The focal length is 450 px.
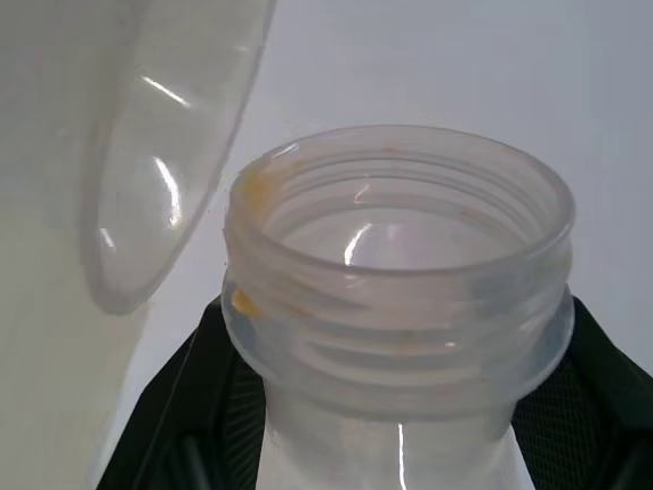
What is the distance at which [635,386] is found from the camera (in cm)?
6.5

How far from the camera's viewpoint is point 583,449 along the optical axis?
0.07m

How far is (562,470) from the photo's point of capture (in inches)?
2.73

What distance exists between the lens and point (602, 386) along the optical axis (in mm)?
64

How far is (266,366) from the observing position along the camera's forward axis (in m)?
0.07

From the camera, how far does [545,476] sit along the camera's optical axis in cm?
7.3

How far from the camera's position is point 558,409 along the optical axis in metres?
0.07

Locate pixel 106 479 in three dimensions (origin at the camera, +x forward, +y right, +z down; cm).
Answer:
(5.9, -2.9, 3.1)

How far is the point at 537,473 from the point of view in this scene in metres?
0.07

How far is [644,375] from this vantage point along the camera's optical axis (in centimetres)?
6.7
